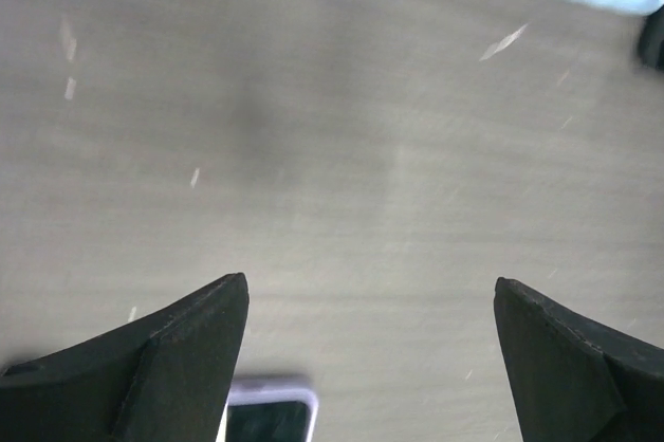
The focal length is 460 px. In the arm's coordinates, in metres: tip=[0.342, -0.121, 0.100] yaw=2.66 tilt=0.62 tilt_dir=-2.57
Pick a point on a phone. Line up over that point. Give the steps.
Phone: at (263, 440)
Where the gripper would land: (313, 211)
Error right in the picture ≈ -0.034 m
Error up in the picture ≈ -0.132 m
Picture right, in the arm's axes = (cos(yaw), sin(yaw)) = (cos(2.66), sin(2.66)) = (-0.886, 0.463)
Picture up, in the arm's axes = (-sin(yaw), cos(yaw)) = (-0.463, -0.886)
Move = error right · picture right + error up · picture up = -0.034 · (-0.886, 0.463) + (-0.132) · (-0.463, -0.886) = (0.091, 0.101) m
New position = tip + move = (0.342, -0.121) + (0.091, 0.101) = (0.433, -0.020) m
Distance to move = √(0.091² + 0.101²) = 0.136 m
Lined up before the move (within 0.02 m)? 0.136 ≥ 0.02, so no
